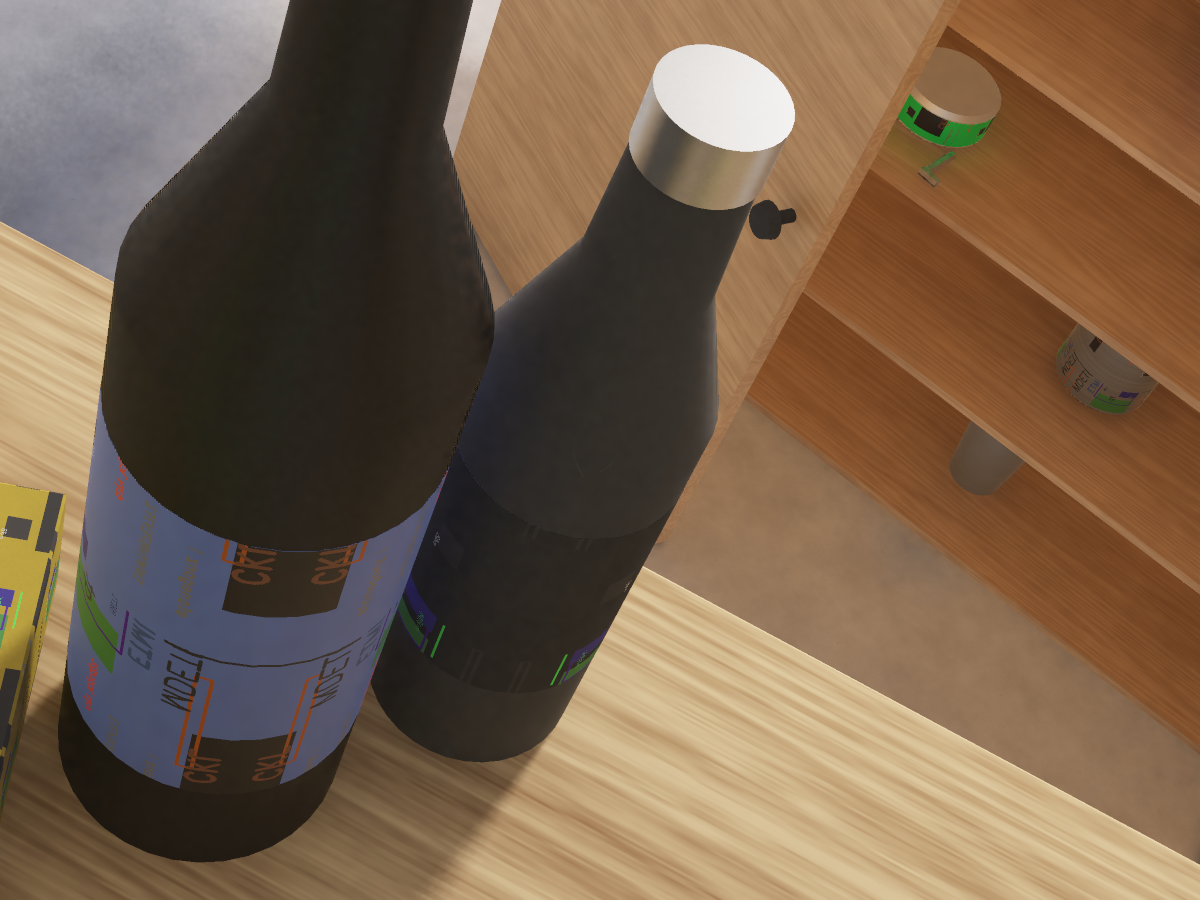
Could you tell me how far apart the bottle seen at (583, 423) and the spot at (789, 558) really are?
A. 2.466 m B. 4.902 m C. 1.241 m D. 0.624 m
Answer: C.
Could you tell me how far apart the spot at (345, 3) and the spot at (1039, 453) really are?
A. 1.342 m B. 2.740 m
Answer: A.
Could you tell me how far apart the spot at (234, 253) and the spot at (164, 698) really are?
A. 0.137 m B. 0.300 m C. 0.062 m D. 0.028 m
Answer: A.
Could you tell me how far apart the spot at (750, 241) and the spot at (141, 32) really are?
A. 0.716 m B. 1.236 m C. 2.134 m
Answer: A.
